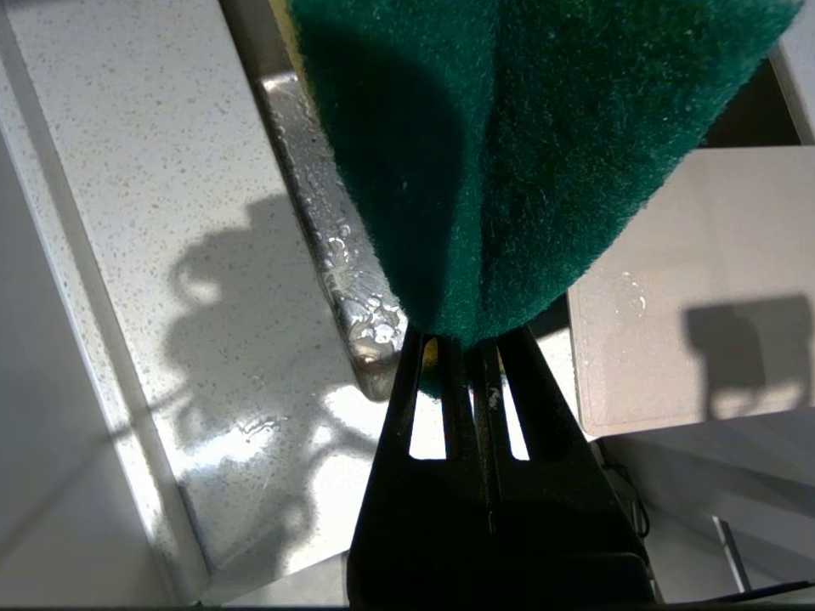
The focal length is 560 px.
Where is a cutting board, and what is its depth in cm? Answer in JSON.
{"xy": [749, 280], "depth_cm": 44.3}
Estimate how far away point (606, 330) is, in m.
0.416
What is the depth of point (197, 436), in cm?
42.0
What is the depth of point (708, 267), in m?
0.438
